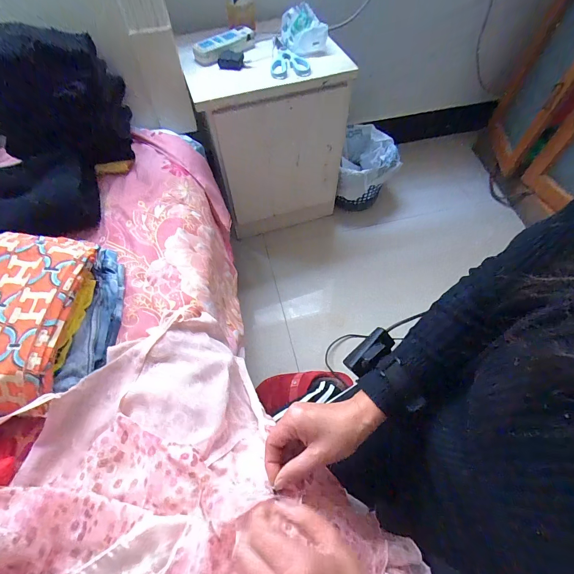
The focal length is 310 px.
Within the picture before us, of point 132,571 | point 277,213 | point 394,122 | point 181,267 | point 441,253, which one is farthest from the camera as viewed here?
point 394,122

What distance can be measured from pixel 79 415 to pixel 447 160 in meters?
1.57

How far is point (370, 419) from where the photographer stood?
0.35 metres

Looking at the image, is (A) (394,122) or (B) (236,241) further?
(A) (394,122)

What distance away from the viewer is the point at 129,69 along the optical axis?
2.345ft

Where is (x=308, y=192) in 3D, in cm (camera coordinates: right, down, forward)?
(7.3, -31.5, 104.7)

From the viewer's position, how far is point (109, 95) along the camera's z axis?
67.0 centimetres

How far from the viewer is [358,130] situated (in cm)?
111.3

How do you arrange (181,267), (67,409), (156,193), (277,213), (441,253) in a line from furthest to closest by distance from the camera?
(441,253), (277,213), (156,193), (181,267), (67,409)

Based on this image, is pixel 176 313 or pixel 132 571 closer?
pixel 132 571

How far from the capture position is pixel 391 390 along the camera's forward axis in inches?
14.35

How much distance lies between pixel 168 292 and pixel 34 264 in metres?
0.19

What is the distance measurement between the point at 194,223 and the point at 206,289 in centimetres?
16.1

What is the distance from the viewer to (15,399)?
39.1 centimetres

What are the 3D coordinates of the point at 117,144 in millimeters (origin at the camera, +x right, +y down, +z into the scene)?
(-373, -313, 689)

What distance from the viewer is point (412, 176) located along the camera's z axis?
1208mm

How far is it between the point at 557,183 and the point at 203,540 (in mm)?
1290

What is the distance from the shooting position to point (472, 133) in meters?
1.44

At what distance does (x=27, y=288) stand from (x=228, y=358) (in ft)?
0.98

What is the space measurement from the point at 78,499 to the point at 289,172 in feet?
2.87

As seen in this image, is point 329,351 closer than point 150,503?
No

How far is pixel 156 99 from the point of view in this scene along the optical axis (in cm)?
77.1

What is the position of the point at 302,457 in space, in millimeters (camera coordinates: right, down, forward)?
(17, 187, 343)
